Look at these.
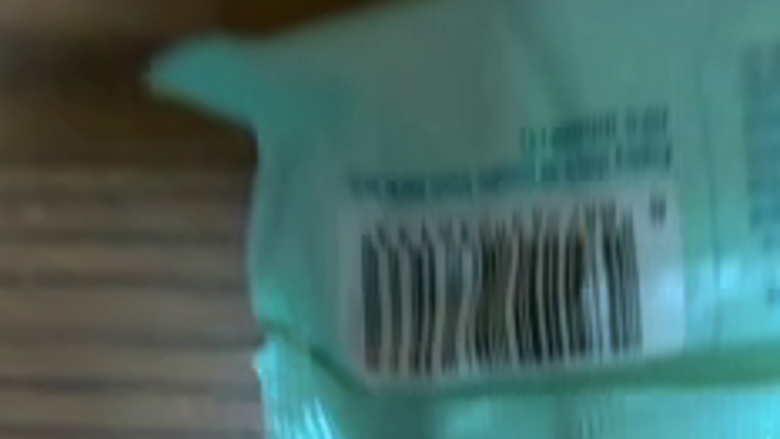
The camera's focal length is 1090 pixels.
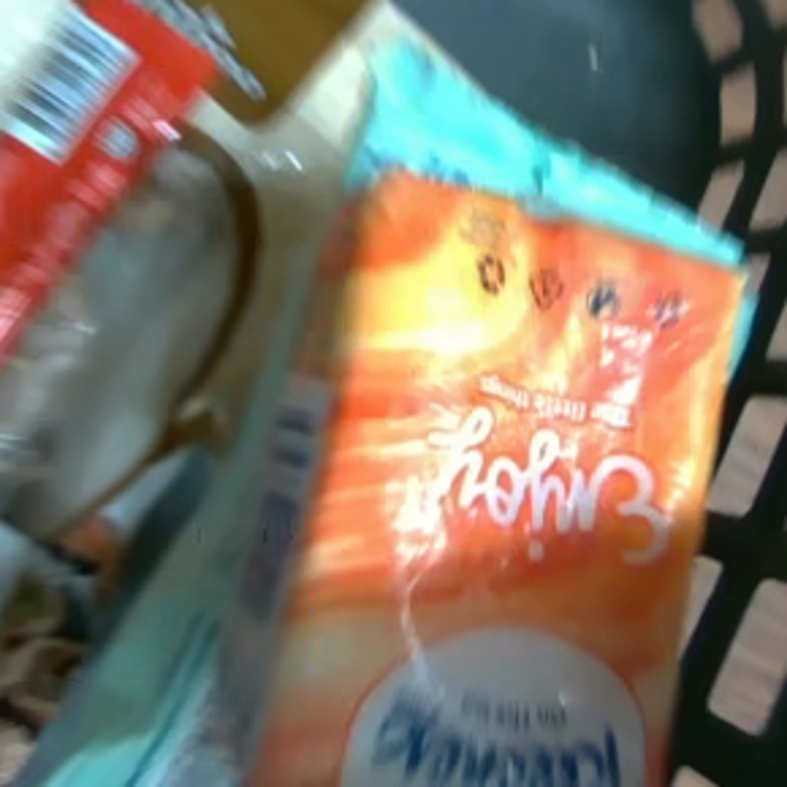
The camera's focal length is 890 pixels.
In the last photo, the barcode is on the left.
